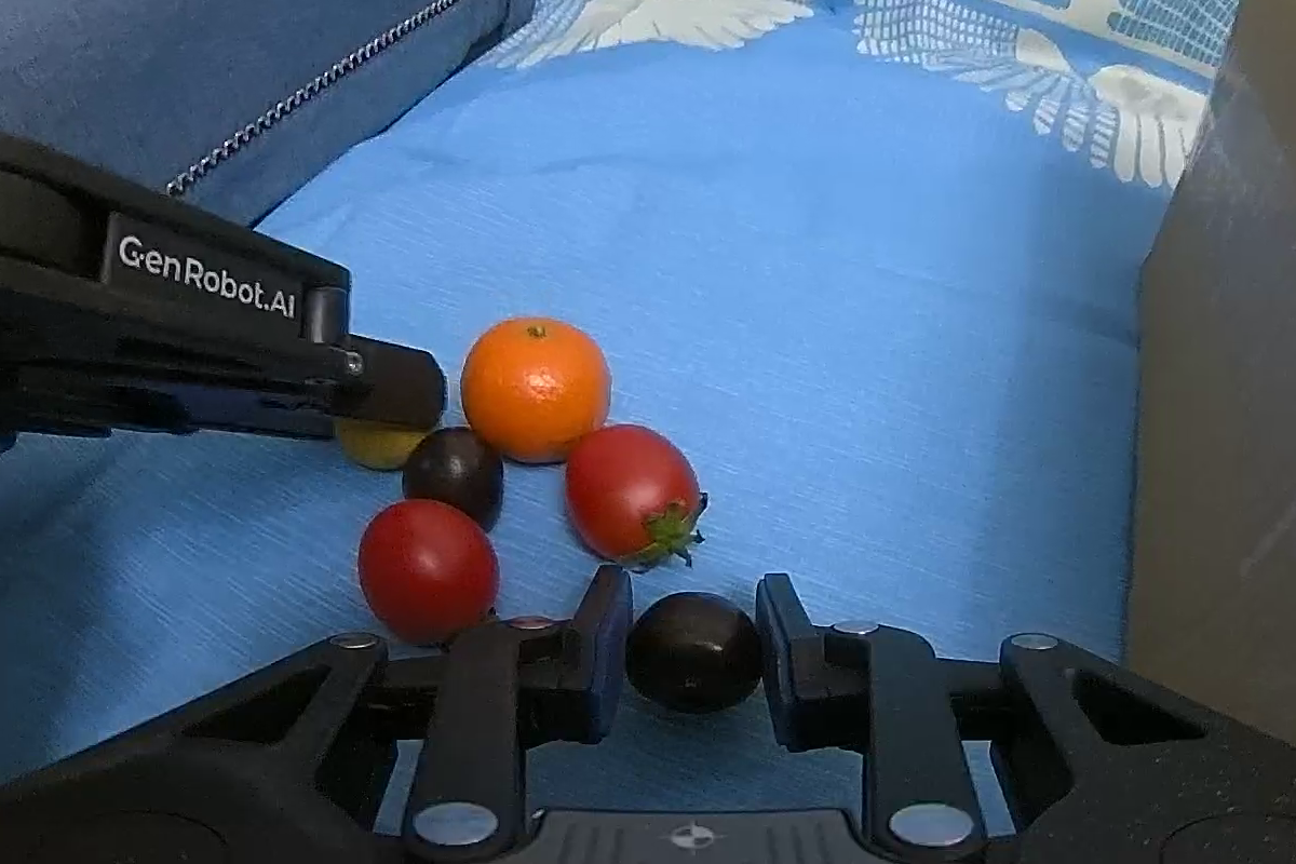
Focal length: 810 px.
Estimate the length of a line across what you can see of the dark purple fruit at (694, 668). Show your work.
Physical size: about 2.1 cm
Opposite edges: (692, 714), (698, 593)
Apparent size = sqrt((698 - 692)^2 + (714 - 593)^2) = 121 px
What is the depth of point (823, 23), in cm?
41.8
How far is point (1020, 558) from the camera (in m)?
0.194
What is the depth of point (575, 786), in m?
0.153
